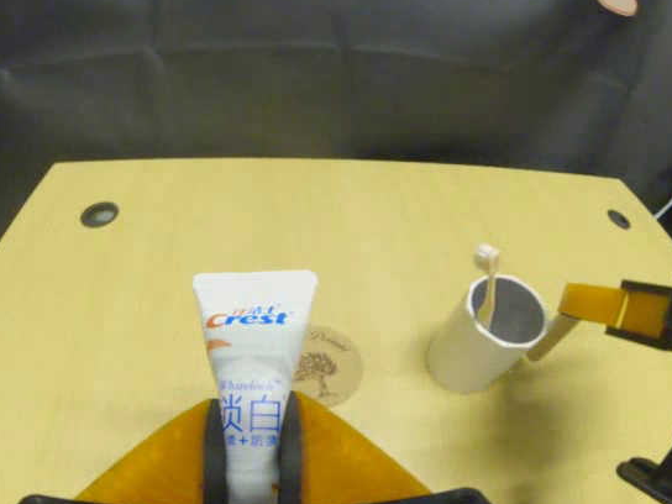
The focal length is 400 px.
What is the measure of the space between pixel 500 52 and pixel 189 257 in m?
0.608

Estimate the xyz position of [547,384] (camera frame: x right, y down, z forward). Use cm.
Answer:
(24.6, 16.9, 37.8)

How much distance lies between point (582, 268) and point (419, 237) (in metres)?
0.265

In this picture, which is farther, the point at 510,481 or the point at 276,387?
the point at 510,481

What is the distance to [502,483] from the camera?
0.964 feet

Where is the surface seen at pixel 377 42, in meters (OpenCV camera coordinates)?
(0.078, -0.355, 0.522)

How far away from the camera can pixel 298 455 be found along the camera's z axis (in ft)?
0.337

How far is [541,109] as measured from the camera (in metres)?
0.649

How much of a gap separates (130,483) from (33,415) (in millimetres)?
328

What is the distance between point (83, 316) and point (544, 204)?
0.708 m

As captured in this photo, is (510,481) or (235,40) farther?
(235,40)

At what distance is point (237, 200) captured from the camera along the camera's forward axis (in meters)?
0.543

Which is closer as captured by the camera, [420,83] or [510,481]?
[510,481]

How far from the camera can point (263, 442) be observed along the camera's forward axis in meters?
0.112

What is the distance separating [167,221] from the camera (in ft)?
1.623

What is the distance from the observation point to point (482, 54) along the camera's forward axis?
546 mm

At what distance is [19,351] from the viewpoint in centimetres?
31.4
